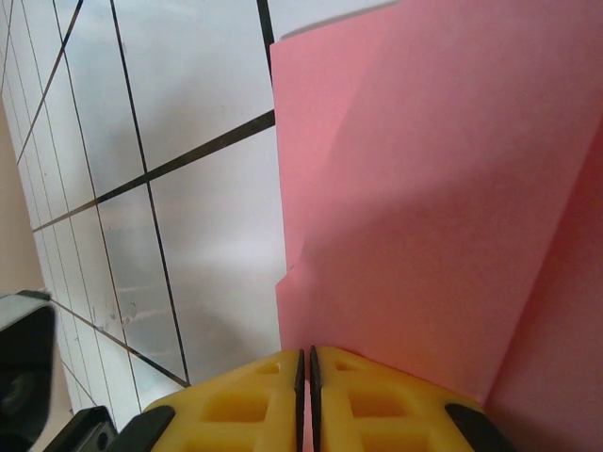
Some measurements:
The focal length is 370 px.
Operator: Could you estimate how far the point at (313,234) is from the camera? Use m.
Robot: 0.088 m.
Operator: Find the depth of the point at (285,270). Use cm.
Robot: 10.3 cm.
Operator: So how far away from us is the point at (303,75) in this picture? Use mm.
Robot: 81 mm.
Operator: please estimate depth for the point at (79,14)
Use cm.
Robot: 19.8 cm.
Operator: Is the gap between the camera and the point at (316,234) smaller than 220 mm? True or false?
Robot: True.
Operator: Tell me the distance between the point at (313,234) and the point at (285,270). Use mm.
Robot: 19 mm.
